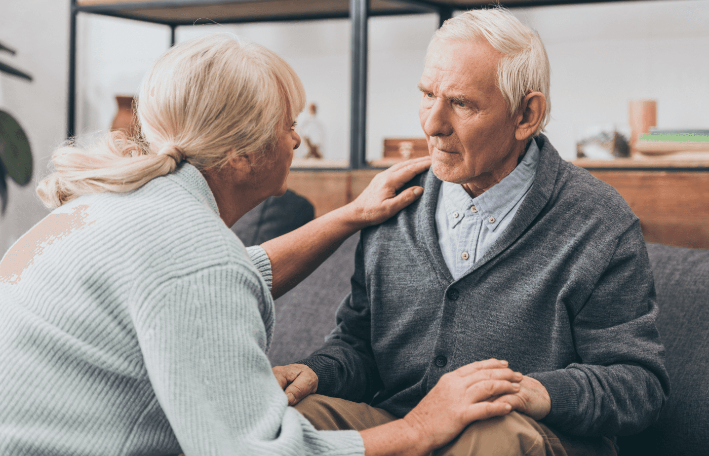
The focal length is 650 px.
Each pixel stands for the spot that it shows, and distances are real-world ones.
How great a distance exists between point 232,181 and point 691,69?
1.82 meters

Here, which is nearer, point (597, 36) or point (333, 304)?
point (333, 304)

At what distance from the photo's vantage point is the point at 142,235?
32.8 inches

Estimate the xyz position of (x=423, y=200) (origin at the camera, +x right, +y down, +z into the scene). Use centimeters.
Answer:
(14, -6, 134)

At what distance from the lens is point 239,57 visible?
3.14 feet

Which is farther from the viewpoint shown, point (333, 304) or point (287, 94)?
point (333, 304)

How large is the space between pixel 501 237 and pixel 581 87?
1.40 meters

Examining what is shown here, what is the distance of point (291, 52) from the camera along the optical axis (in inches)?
116

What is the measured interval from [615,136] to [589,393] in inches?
46.0

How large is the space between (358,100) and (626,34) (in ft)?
3.21

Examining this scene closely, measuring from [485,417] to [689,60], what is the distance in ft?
5.76

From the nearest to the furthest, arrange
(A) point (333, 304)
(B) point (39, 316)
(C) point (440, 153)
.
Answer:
(B) point (39, 316) → (C) point (440, 153) → (A) point (333, 304)

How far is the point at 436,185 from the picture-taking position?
1349 mm

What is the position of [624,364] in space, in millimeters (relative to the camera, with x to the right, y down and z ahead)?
(450, 227, 1088)

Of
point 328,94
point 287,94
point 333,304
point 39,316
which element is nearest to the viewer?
point 39,316

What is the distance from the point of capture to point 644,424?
1.12 meters

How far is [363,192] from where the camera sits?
1410 millimetres

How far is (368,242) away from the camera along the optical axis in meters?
1.38

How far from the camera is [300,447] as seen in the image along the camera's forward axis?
0.84 m

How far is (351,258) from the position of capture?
1889 millimetres

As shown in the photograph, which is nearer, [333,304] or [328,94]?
[333,304]

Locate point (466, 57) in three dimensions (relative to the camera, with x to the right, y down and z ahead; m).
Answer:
(0.20, -0.31, 1.17)

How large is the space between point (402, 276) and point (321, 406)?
0.31 metres
